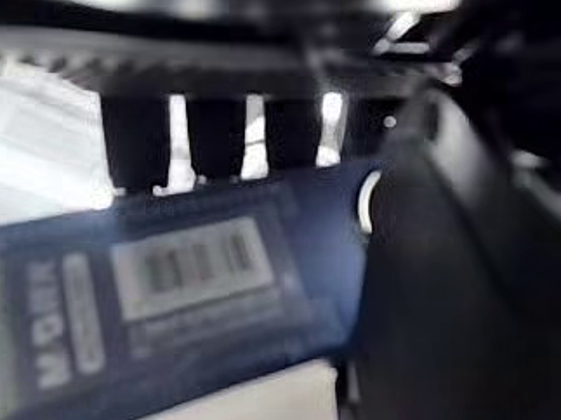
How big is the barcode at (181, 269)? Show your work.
Physical size ≈ 2.3 cm
Endpoints: (118, 285), (263, 249)
Size in pixels = √((263 - 118)² + (285 - 249)²) = 149 px
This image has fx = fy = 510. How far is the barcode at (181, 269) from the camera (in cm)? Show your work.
Depth = focal length · physical size / size in pixels = 510 · 2.3 / 149 = 7.9 cm
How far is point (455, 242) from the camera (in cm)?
4.9
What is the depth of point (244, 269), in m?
0.083
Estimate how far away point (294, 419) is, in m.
0.084
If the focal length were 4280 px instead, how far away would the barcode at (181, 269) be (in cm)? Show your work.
Depth = focal length · physical size / size in pixels = 4280 · 2.3 / 149 = 66.1 cm
